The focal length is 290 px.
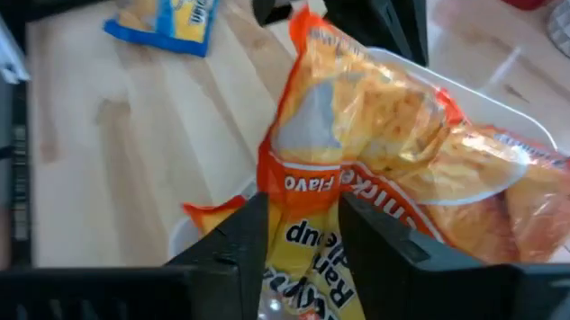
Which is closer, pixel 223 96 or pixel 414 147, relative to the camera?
pixel 414 147

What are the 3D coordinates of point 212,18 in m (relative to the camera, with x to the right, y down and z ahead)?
(-0.087, -0.169, 0.344)

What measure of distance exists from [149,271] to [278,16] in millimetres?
219

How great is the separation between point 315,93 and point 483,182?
7.4cm

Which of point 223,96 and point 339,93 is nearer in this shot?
point 339,93

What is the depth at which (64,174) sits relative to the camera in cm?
25.7

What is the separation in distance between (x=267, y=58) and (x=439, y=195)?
0.260 m

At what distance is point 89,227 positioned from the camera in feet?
0.760

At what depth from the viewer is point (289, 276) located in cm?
11.0

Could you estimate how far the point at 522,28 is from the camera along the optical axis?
1.084 feet

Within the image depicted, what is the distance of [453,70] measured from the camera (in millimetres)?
303

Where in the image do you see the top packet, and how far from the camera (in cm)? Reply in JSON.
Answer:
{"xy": [357, 123], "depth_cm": 10.9}

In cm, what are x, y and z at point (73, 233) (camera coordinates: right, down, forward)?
(-16.8, 5.8, 23.0)

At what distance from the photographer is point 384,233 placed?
0.074m

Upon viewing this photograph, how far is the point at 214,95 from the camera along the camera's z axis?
29.7 cm

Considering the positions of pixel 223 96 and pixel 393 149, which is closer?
pixel 393 149

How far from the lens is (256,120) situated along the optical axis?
0.916 ft

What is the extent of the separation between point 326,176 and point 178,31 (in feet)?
0.953
